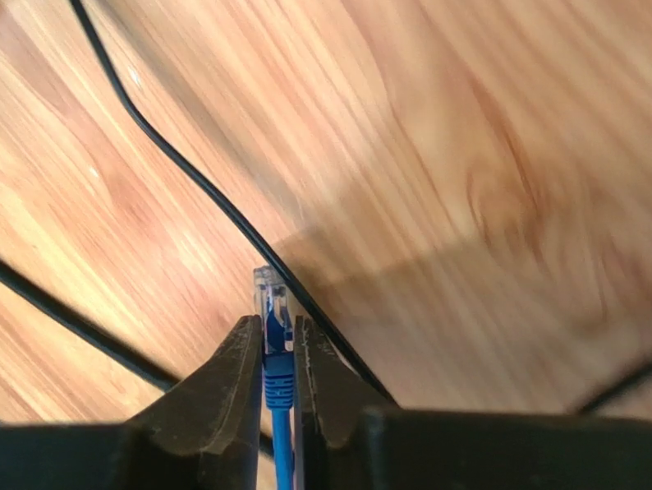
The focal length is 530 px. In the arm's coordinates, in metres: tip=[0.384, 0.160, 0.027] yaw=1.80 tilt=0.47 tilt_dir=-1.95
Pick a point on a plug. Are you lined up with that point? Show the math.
Plug: at (272, 307)
Spot straight below the gripper: (287, 306)
Gap right in the image ≈ 0.000 m
Gap up in the image ≈ 0.009 m
Image right, in the arm's axes = (cos(yaw), sin(yaw)) = (cos(1.80), sin(1.80)) = (-0.227, 0.974)
Image up, in the arm's axes = (-sin(yaw), cos(yaw)) = (-0.974, -0.227)
Move = gap right * image right + gap up * image up = 0.000 * (-0.227, 0.974) + 0.009 * (-0.974, -0.227) = (-0.009, -0.002) m
Target = tip + move = (0.384, 0.160) + (-0.009, -0.002) = (0.375, 0.158) m
Distance to move = sqrt((-0.009)^2 + (-0.002)^2) = 0.009 m
Lined up (within 0.02 m)? 0.009 < 0.02, so yes
